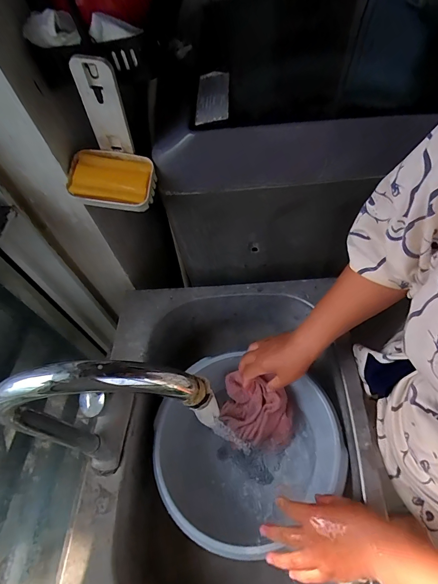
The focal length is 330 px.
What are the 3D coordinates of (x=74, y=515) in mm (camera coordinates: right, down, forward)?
(-204, 317, 471)

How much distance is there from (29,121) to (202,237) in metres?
0.301

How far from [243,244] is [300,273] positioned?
13.8 cm

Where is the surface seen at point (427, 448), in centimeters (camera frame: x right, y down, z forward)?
(21.5, 16.2, 34.3)

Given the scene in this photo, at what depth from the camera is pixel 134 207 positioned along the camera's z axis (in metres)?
0.487

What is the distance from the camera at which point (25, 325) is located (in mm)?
781

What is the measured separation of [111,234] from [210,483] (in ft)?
1.540

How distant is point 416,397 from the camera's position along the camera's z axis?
36.3 centimetres

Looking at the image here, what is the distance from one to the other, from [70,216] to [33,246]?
10.1 centimetres

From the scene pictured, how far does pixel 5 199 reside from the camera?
0.506 metres

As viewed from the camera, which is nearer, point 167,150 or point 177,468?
point 167,150

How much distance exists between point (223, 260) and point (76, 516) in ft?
1.537

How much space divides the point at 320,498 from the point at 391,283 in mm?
292

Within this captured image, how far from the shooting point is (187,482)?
570 mm

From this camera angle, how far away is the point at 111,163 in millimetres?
491

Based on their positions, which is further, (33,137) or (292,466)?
(292,466)

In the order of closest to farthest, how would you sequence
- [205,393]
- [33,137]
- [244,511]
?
[205,393], [33,137], [244,511]

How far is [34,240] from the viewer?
1.946ft

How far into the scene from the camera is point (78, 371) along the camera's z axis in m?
0.245

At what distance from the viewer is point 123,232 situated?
24.12 inches

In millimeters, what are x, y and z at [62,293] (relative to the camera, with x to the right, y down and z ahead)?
(-327, 2, 698)

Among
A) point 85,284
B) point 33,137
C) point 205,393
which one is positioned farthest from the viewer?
point 85,284

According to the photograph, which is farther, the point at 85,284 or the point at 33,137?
the point at 85,284
